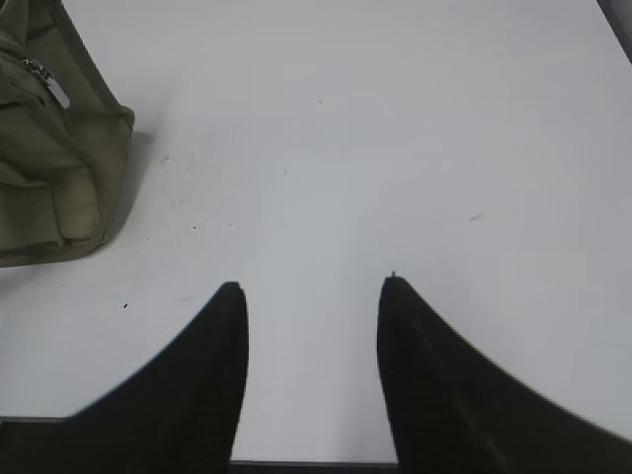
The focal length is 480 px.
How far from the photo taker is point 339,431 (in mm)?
300

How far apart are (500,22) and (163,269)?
16.26 inches

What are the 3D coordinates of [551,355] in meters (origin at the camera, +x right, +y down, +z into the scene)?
(0.151, 0.088, 0.316)

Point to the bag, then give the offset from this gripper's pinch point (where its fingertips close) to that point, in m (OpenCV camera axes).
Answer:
(48,167), offset (-0.199, -0.064, 0.242)

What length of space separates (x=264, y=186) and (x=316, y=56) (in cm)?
16.9

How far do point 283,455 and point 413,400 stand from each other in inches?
9.23

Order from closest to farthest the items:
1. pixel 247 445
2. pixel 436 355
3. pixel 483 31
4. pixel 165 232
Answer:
1. pixel 436 355
2. pixel 247 445
3. pixel 165 232
4. pixel 483 31

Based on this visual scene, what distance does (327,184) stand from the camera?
40.7 centimetres

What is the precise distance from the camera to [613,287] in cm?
33.9

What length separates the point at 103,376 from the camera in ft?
1.084

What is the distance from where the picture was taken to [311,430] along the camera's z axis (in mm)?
301

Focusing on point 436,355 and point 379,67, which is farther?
point 379,67

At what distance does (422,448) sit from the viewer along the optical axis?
0.084 meters

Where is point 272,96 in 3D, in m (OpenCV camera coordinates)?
(-0.045, -0.119, 0.471)

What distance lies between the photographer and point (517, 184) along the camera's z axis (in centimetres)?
39.3

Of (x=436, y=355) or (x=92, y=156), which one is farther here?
(x=92, y=156)

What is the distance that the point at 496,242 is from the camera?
1.196 ft

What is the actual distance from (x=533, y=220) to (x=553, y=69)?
17.8cm
